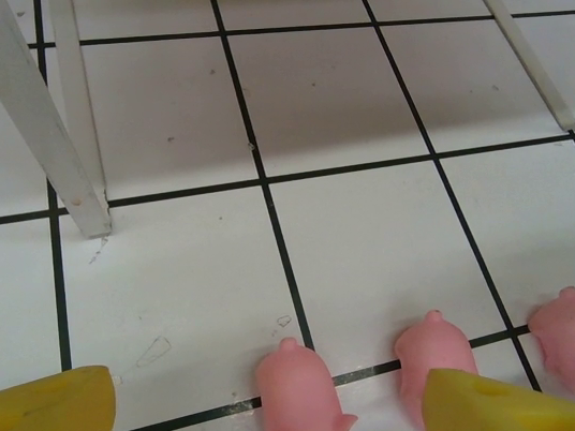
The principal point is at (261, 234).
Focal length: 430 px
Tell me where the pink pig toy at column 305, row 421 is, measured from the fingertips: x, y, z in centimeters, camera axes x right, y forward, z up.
(1.4, 5.7, -3.3)

